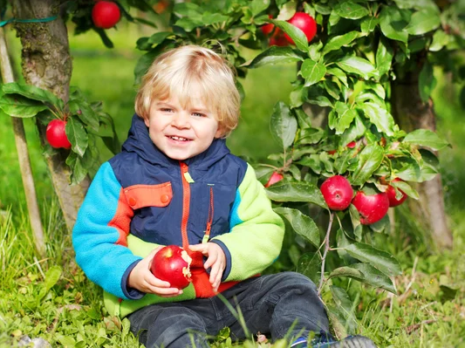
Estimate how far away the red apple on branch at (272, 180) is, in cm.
248.4
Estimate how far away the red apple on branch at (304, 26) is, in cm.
252.1
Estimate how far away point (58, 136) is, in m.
2.34
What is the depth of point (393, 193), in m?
2.47
